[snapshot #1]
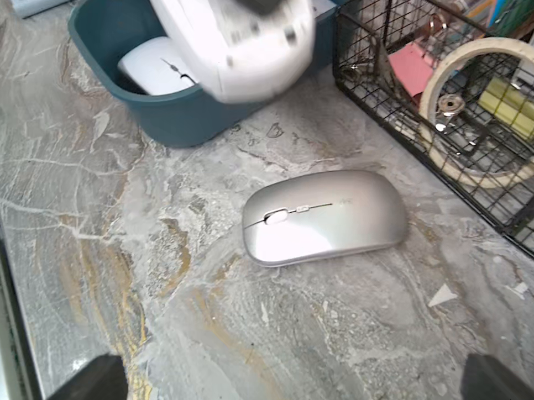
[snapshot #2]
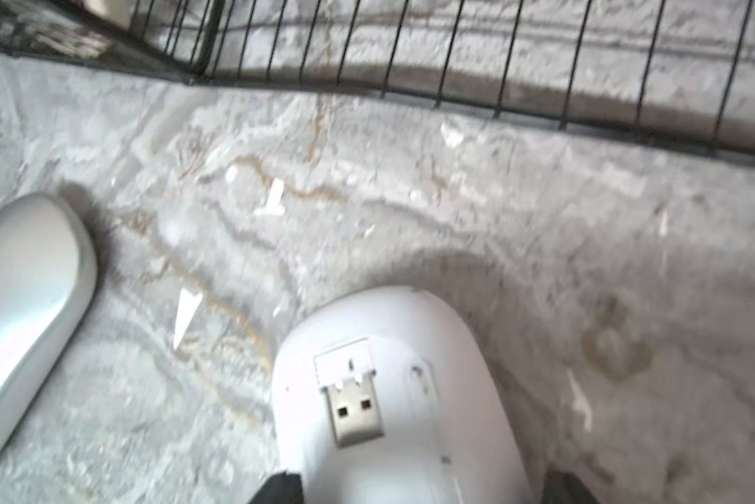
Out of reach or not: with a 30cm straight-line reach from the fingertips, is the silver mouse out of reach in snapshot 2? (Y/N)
N
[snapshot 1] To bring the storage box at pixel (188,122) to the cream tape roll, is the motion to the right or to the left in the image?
right
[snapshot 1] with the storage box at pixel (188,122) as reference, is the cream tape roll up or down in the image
up
